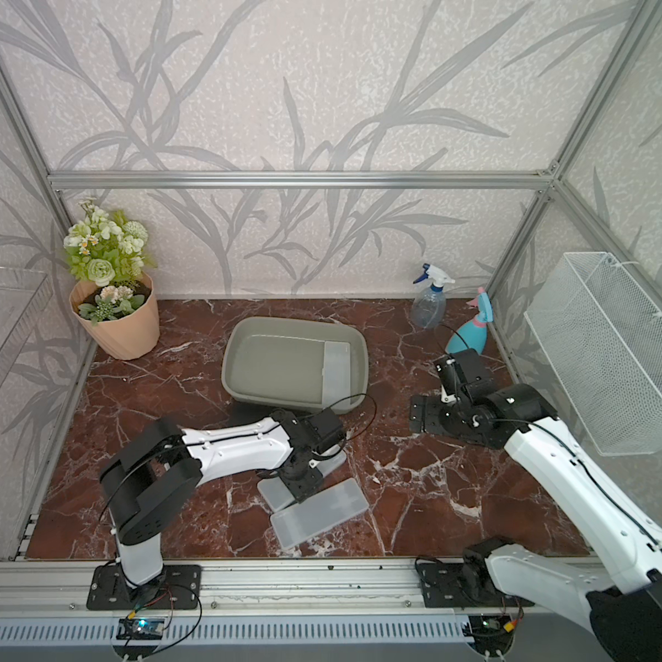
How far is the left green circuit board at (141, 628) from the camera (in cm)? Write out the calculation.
Real size ~ 7.9 cm
Edge pixels: (118, 628), (164, 628)
Size in pixels = 164 - 118 = 46 px
Focal length ~ 410 px
Distance = focal length * real size / size in pixels = 410 * 7.9 / 46 = 70.4 cm
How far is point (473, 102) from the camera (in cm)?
86.2
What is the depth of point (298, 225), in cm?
109.2
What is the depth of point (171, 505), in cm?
46.5
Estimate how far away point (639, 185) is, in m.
0.767
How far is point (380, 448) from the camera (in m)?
0.935
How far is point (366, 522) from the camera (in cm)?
82.7
